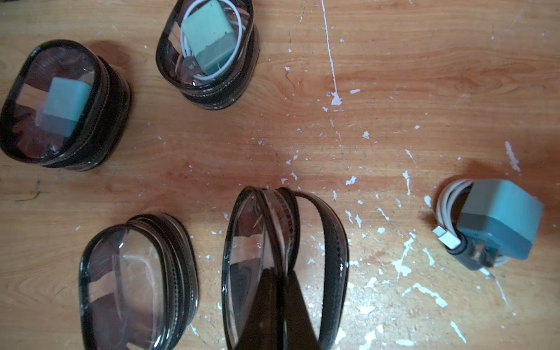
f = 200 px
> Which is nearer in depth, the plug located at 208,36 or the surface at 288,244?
the surface at 288,244
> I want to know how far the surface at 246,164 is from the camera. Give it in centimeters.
19.0 centimeters
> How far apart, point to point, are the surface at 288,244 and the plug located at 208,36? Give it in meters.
0.175 meters
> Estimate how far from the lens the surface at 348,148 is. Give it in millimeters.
190 millimeters
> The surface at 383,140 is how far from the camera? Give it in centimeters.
19.0 centimeters
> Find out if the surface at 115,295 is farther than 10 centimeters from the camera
yes
